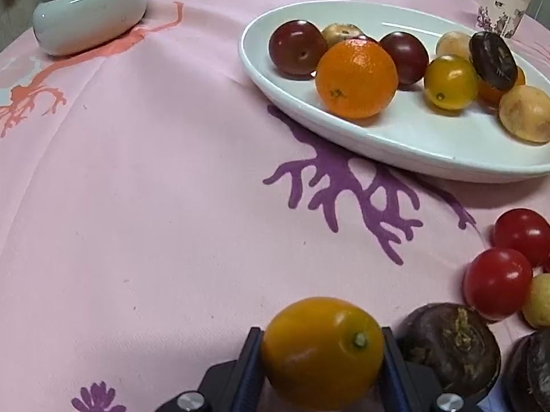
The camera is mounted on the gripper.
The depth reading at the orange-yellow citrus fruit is four inches.
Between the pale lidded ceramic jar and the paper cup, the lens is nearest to the pale lidded ceramic jar.
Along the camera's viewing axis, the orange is seven inches out.
